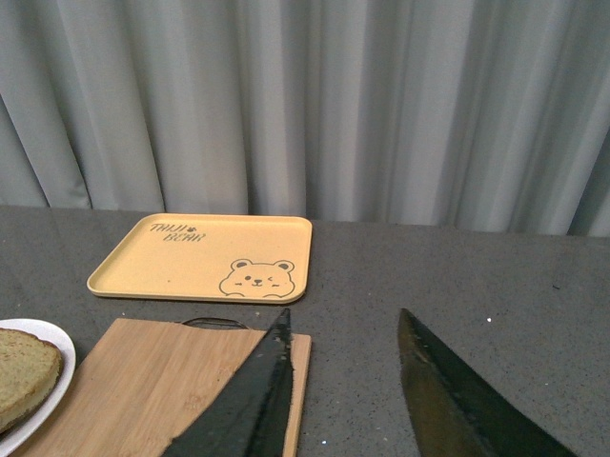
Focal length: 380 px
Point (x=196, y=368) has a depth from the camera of 0.396 m.
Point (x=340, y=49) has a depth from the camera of 0.586 m.
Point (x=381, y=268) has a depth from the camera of 0.578 m.
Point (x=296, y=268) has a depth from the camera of 0.574 m.
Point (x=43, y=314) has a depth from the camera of 0.495 m.
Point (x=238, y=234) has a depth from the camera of 0.662 m.
